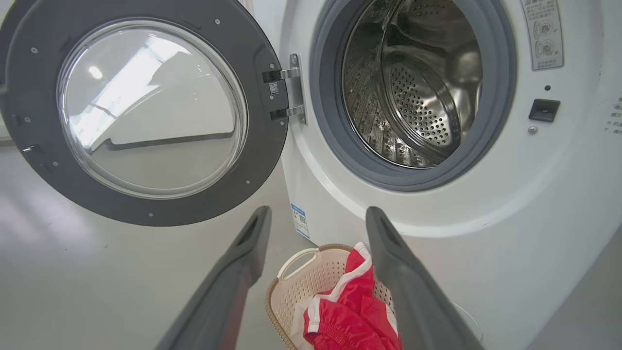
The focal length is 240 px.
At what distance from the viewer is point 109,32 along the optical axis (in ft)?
1.129

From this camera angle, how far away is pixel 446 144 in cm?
71.1

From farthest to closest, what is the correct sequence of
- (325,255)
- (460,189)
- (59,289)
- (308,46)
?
(59,289)
(325,255)
(308,46)
(460,189)

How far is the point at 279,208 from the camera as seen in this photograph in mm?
1012

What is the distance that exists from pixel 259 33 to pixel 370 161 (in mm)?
334

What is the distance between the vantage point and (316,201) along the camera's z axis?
641 mm

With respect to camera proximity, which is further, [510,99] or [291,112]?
[291,112]

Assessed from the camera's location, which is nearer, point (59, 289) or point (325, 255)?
point (325, 255)

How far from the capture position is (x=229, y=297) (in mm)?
69

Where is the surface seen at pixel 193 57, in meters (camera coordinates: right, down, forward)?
(-0.200, -0.239, 0.399)

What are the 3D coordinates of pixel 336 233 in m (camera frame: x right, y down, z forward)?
(0.072, 0.101, 0.635)

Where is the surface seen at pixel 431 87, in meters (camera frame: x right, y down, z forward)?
(0.356, -0.319, 0.683)

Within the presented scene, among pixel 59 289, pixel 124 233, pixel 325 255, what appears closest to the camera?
pixel 325 255

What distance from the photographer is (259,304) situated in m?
0.634

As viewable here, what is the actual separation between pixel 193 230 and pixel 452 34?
105.7 cm

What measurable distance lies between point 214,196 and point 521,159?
0.548m

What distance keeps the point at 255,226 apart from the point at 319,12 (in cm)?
45.2

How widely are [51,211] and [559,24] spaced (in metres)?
1.925

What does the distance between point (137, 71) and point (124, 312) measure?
2.086ft

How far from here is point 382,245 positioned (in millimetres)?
84

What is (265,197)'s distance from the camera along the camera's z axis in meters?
1.085

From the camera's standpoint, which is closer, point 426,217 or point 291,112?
point 426,217

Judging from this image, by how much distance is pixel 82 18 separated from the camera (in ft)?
1.083
